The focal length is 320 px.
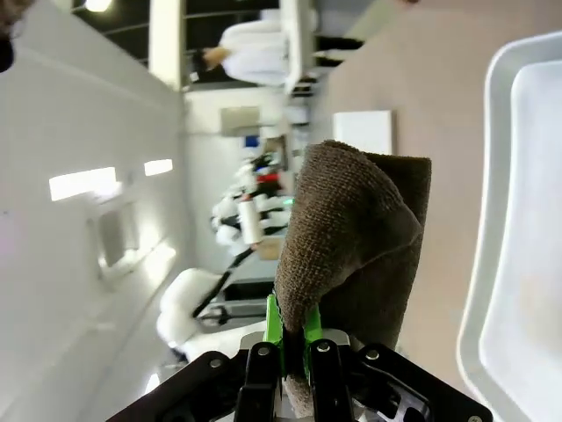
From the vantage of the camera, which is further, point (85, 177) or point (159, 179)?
point (159, 179)

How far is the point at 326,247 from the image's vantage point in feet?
0.386

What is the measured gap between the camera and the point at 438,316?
0.418m

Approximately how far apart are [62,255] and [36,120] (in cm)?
101.3

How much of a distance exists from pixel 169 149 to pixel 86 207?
113.46 inches

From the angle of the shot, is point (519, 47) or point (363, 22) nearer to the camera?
point (519, 47)

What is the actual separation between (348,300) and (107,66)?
145.82 inches

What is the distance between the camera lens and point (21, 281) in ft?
4.876

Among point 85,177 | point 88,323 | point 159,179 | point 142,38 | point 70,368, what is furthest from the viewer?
point 142,38

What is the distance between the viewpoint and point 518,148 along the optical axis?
241 mm

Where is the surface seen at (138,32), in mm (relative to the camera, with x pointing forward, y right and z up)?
(5218, -2853, 3683)

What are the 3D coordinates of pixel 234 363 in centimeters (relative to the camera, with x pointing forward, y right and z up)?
(9.7, -1.5, -4.8)

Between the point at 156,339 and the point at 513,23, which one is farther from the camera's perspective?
the point at 156,339

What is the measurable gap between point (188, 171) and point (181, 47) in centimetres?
255.3

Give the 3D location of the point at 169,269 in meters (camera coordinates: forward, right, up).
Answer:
(4.497, -1.653, -0.769)

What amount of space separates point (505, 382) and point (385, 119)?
0.454 m

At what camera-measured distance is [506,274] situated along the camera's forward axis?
26.9 cm

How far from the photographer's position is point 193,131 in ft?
19.565

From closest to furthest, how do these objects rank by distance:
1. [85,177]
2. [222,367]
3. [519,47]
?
[222,367] → [519,47] → [85,177]

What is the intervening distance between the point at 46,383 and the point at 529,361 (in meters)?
2.347

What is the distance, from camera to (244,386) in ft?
0.273

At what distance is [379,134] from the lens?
54.7cm

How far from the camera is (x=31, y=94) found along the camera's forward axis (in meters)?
1.635
